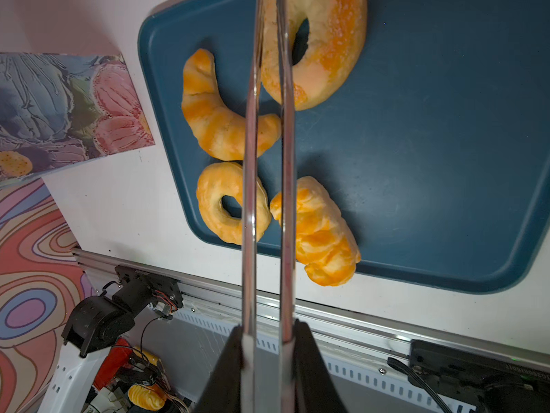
Of the two, the spot at (119, 263) and the spot at (69, 235), the one nearest the camera is the spot at (119, 263).
Of the two, the spot at (124, 76) and the spot at (211, 393), the one nearest the camera is the spot at (211, 393).
Of the two, the spot at (173, 243) and the spot at (377, 180), the one nearest the camera is the spot at (377, 180).
distance from the spot at (376, 171) to the spot at (173, 243) is roughly 36.0 centimetres
Relative to the camera, the spot at (376, 171) sits at a depth of 22.5 centimetres.
The distance from the spot at (69, 235) to the spot at (377, 180) is 79.2 centimetres.
